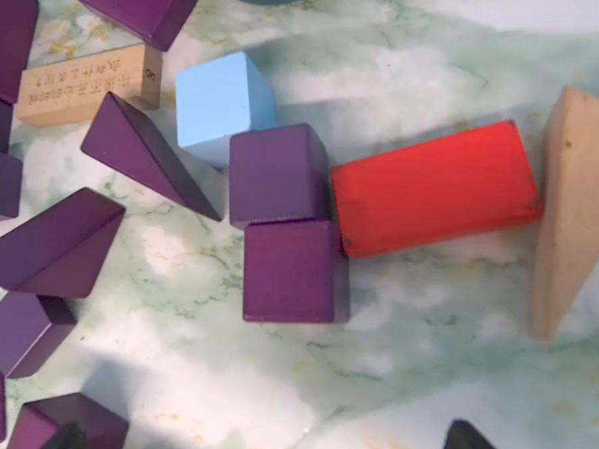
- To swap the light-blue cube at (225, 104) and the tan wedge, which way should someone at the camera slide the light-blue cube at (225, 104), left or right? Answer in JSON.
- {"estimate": "right"}
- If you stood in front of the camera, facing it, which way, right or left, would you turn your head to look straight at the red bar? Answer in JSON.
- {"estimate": "left"}
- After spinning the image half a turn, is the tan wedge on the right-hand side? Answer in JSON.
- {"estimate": "no"}
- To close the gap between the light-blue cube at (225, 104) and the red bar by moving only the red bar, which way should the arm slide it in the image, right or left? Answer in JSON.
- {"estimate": "left"}
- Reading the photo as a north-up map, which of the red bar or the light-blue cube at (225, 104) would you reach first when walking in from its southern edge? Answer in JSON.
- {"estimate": "the red bar"}
